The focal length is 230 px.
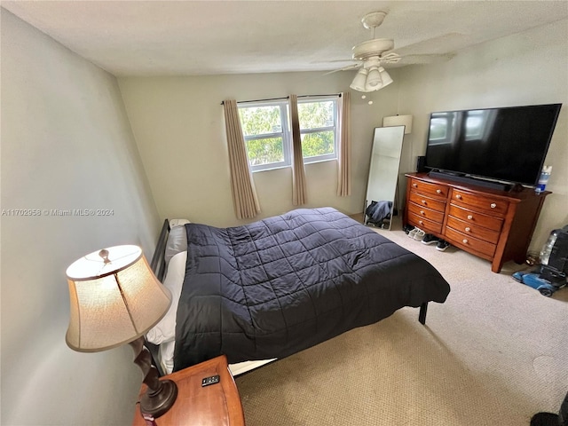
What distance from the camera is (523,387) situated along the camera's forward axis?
142 cm

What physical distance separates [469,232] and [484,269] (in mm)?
395

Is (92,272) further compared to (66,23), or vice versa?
(66,23)

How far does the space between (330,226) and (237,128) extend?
168cm

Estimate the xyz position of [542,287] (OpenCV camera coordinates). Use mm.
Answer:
(2307, 669, 2086)

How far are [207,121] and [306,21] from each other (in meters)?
1.82

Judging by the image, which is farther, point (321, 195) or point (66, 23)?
point (321, 195)

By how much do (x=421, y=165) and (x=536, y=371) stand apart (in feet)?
7.99

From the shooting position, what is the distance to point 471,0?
135 centimetres

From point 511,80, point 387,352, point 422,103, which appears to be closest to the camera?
point 387,352

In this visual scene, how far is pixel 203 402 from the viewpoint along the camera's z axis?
98 centimetres

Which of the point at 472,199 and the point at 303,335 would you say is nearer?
the point at 303,335

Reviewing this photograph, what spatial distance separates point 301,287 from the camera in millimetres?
1570

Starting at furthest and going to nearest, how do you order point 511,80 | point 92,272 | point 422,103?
point 422,103, point 511,80, point 92,272

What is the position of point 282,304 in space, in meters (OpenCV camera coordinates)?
(-0.01, 0.57, 1.44)

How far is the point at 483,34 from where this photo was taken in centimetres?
213

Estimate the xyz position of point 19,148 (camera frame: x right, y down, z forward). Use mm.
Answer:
(-973, -237, 862)

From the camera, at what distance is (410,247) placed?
301 cm

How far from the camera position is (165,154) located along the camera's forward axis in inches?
111

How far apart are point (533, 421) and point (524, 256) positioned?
1831 millimetres

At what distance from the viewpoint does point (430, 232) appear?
3.03m

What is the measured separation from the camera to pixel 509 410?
4.32 ft

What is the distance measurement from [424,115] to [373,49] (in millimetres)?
2557
